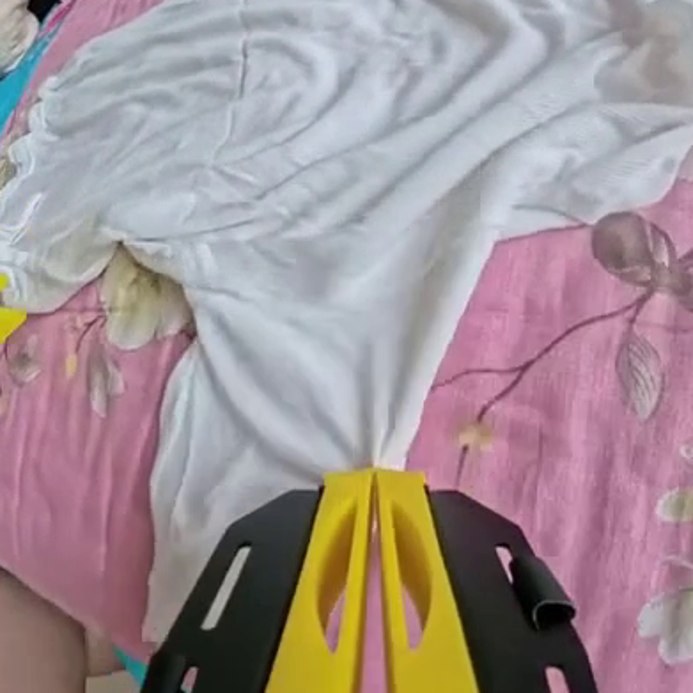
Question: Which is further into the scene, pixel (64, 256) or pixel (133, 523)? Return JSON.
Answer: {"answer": "pixel (64, 256)"}

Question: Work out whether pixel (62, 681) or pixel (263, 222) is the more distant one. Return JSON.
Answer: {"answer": "pixel (62, 681)"}

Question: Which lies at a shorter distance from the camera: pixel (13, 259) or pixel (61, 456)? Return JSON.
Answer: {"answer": "pixel (61, 456)"}

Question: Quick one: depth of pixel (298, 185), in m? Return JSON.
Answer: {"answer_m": 0.244}

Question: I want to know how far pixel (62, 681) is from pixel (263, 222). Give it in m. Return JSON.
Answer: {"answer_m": 0.460}

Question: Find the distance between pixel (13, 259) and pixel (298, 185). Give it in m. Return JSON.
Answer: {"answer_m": 0.253}

